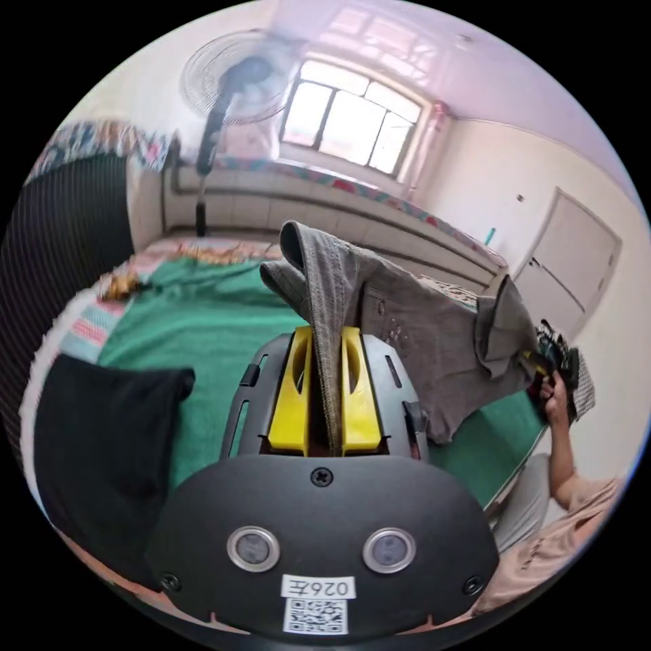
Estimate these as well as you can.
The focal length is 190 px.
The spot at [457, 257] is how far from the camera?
Looks like 191.0 cm.
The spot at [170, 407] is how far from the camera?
Looks like 21.5 cm.
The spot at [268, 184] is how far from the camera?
Looks like 103.0 cm.
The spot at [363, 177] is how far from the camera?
Looks like 295.2 cm.
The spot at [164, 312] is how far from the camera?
Looks like 39.2 cm.
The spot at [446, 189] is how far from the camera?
Looks like 275.3 cm.
